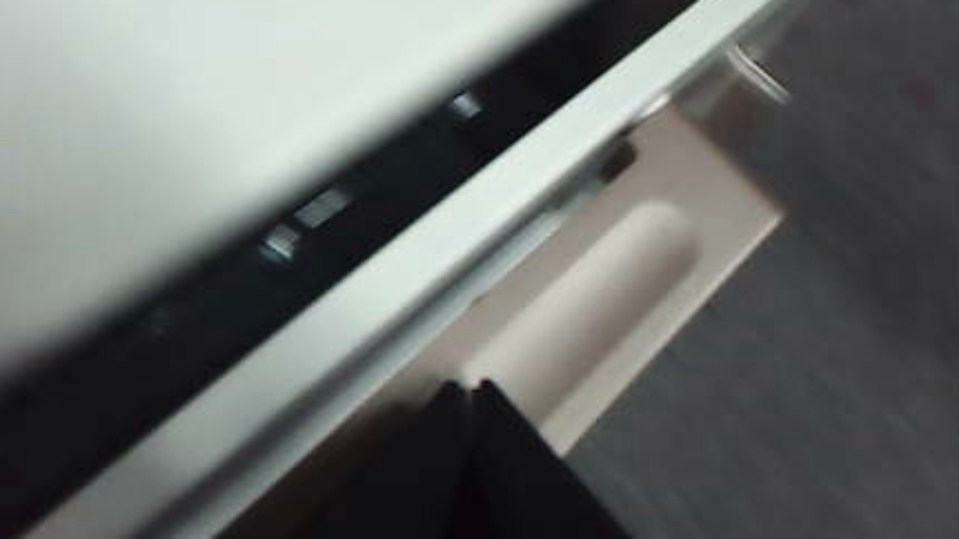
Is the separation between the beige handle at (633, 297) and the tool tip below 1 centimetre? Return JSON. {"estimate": false}
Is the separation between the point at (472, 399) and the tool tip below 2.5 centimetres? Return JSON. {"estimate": true}
